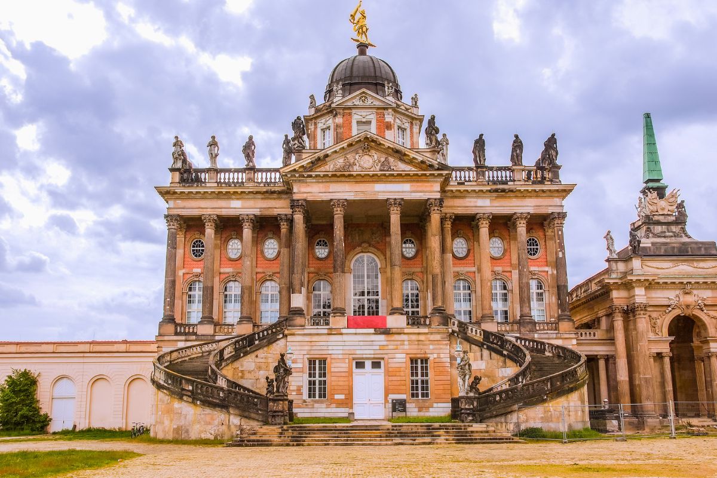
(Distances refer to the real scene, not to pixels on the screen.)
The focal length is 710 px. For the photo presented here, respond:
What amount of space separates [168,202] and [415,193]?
13.5 m

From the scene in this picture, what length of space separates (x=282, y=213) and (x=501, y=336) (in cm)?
1330

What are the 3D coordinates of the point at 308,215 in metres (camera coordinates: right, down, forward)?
(-2.59, -1.20, 37.03)

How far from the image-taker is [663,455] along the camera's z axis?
18188 mm

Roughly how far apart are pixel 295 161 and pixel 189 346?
10162mm

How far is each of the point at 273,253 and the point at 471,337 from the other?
12.4 meters

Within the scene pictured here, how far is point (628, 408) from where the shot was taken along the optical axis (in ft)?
122

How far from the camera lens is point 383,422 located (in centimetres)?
2822

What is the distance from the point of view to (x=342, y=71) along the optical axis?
145 ft

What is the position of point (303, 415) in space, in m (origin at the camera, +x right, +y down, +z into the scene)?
(-2.38, 7.60, 30.67)

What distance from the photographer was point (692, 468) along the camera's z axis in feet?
49.9

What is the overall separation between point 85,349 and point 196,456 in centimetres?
2279

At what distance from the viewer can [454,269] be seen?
3825cm

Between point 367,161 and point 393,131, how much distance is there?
23.1ft

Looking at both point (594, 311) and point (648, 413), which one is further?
point (594, 311)

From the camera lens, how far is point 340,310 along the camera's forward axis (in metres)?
32.3

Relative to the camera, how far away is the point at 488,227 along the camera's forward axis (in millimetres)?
38094

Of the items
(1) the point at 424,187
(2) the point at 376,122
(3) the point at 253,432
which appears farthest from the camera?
(2) the point at 376,122

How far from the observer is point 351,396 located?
30969mm

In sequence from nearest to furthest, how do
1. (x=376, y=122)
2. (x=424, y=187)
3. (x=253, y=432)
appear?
(x=253, y=432), (x=424, y=187), (x=376, y=122)

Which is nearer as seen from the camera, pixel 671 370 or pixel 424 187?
pixel 424 187

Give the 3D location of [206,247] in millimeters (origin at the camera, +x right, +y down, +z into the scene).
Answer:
(-8018, 425, 37562)

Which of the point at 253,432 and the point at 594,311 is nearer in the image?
the point at 253,432
